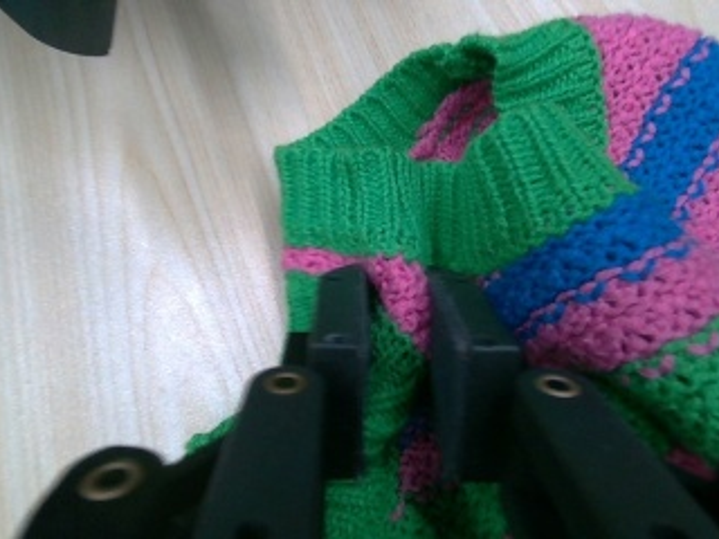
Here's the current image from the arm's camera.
Q1. Camera-to-surface at (535, 243) range?
A. 57.8 cm
B. 7.8 cm
C. 15.1 cm
D. 29.6 cm
A1. B

Q2. What's the z-distance of the surface at (531, 443) from the camera?
A. 12.2 cm
B. 6.1 cm
A2. B

Q3. i need the depth for the surface at (657, 295)
A. 11.9 cm
B. 6.9 cm
A3. B

Q4. Camera distance of the surface at (356, 337)?
A. 3.6 cm
B. 14.6 cm
C. 7.2 cm
D. 29.7 cm
A4. C

Q5. Looking at this photo, what's the depth of the surface at (690, 261)?
A. 12.7 cm
B. 4.0 cm
C. 2.2 cm
D. 7.1 cm
A5. D

Q6. distance from camera to the surface at (592, 277)?
A. 7.2 cm
B. 15.2 cm
A6. A

